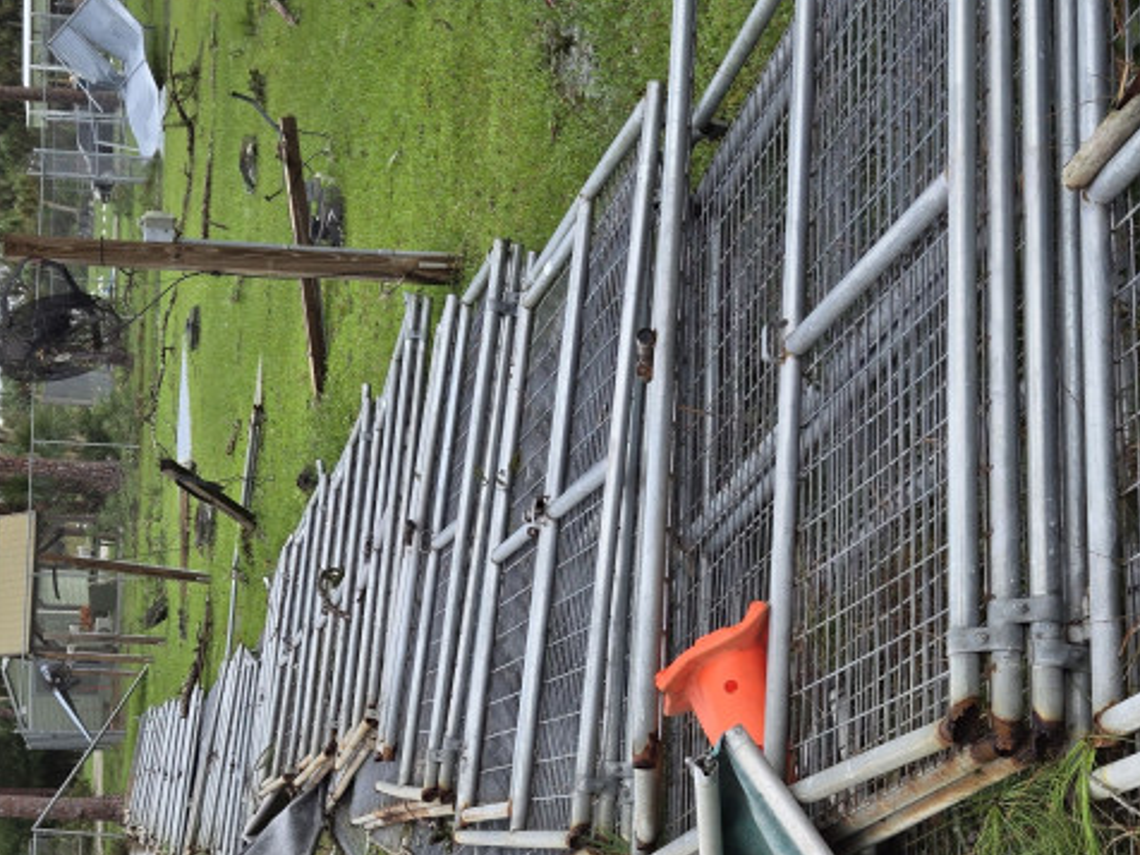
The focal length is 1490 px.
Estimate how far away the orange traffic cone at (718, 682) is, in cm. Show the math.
Edges: (760, 599), (760, 746)
Physical size ≈ 37.2 cm
Size in pixels = 746 - 599 = 147 px
Distance from the camera = focal length · physical size / size in pixels = 1490 · 37.2 / 147 = 377.1 cm
